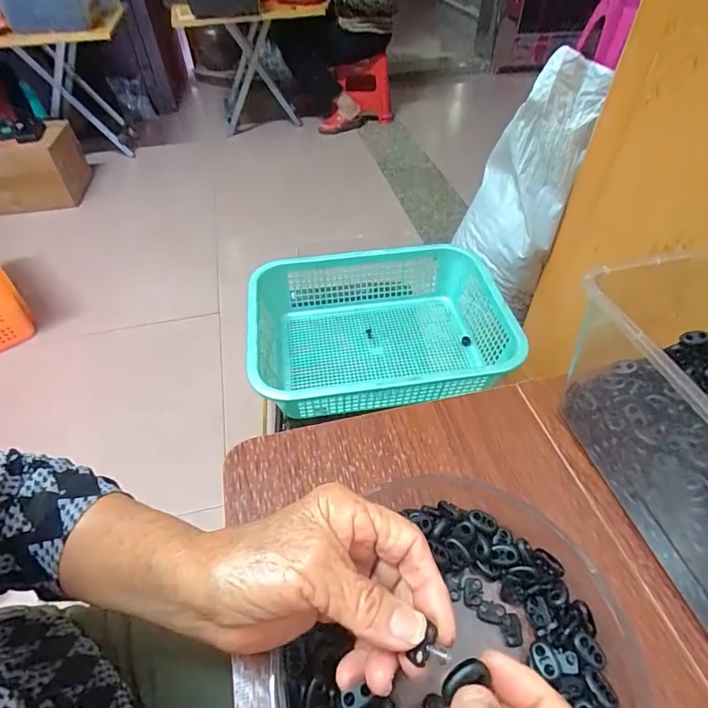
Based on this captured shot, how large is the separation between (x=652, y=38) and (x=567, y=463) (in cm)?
62.8

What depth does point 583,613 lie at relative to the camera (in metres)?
0.283

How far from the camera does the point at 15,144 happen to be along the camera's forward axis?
189.0 cm

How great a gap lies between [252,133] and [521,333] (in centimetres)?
232.5

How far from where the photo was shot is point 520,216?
2.863 feet

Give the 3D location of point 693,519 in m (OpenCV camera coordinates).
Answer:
(0.218, 0.106, 0.283)

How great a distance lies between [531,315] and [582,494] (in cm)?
69.5

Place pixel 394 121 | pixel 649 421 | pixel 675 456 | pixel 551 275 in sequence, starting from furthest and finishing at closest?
pixel 394 121 > pixel 551 275 > pixel 649 421 > pixel 675 456

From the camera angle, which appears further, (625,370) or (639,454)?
(625,370)

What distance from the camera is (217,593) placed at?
19.1 cm

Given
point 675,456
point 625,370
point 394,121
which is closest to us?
point 675,456

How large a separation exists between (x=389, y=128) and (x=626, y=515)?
272.3 centimetres

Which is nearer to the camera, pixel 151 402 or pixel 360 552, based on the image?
pixel 360 552

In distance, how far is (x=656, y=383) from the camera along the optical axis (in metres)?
0.397

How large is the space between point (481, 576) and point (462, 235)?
2.890ft

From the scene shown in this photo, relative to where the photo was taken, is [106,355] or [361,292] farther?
[106,355]

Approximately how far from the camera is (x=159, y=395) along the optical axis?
4.971ft

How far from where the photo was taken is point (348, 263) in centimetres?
78.8

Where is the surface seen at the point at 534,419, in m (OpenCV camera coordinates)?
(0.167, 0.061, 0.408)

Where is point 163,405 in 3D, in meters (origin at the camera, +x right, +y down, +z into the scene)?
(-0.662, 0.181, 1.533)

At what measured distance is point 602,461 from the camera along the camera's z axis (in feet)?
1.224

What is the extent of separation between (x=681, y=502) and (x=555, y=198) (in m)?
0.664

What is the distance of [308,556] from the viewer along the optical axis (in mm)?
193
